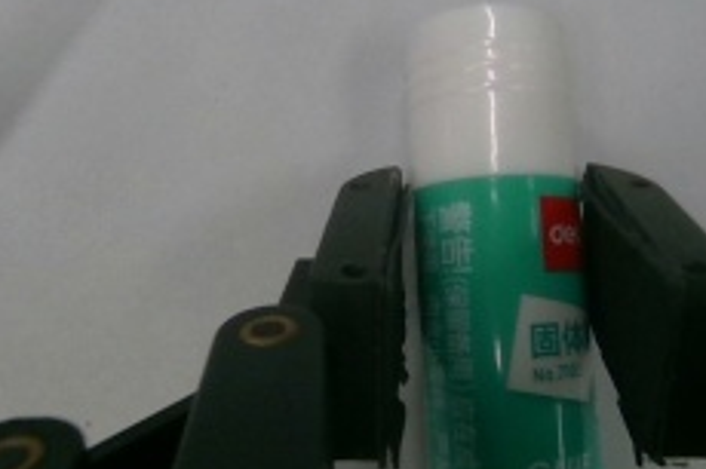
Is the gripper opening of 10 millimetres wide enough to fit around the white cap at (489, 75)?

No.

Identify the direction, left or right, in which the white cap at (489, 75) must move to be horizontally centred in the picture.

Left.

